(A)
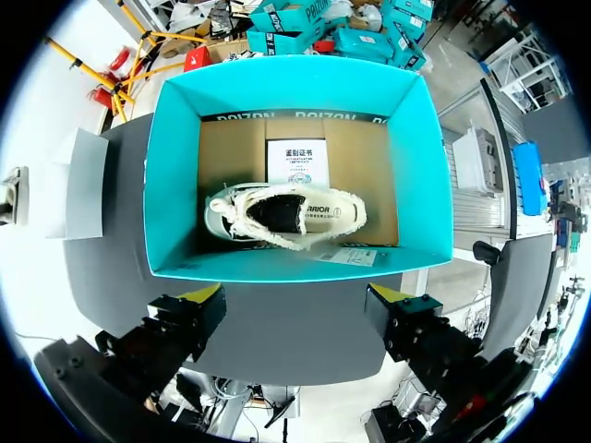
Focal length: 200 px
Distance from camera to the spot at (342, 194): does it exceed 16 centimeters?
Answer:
Yes.
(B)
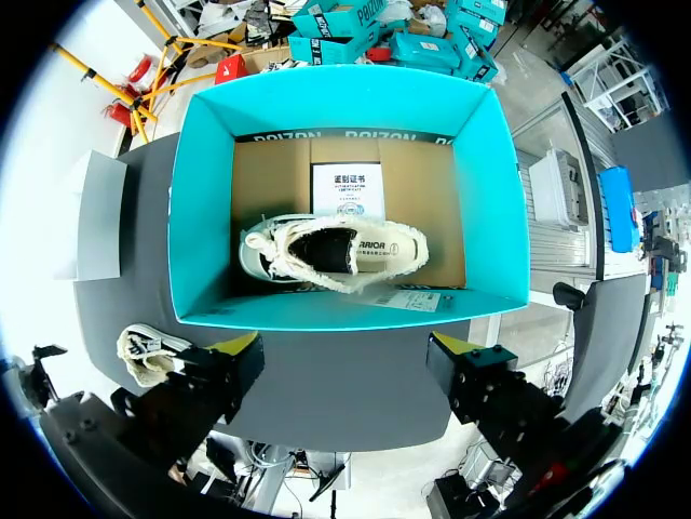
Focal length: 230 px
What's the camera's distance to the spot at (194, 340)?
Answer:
34.5 centimeters.
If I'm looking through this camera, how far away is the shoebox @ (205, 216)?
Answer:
26.4 centimeters.
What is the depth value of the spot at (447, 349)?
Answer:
8.5 centimeters.
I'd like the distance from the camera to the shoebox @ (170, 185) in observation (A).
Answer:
24.9 centimeters.
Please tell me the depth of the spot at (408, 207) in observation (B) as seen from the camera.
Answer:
34.6 centimeters.
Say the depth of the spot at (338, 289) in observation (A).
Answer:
35.0 centimeters.
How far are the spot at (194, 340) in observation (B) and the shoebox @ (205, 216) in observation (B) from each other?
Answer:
25.1 centimeters.
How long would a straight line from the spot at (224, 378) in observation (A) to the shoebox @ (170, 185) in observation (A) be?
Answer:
48.2 centimeters.
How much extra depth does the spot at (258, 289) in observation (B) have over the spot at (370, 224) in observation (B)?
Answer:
7.4 centimeters.
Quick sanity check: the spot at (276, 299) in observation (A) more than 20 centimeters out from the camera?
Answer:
Yes.
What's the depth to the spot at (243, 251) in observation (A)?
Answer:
32.2 centimeters.
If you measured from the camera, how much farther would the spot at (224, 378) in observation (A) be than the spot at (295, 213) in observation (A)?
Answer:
8.3 centimeters.
